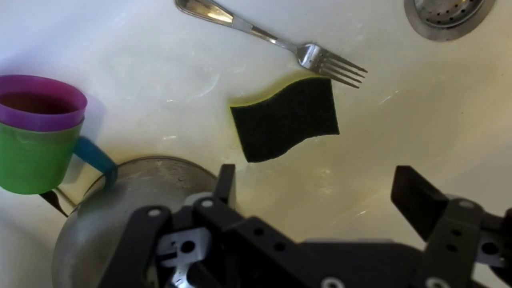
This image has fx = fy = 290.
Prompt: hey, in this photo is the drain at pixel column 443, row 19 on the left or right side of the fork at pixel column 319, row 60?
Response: right

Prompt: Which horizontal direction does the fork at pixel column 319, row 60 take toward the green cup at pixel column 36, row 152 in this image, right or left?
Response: left

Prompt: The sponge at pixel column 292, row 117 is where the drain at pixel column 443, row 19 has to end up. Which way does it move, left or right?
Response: left

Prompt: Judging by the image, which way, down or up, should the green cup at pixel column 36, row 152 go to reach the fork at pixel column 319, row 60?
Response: up

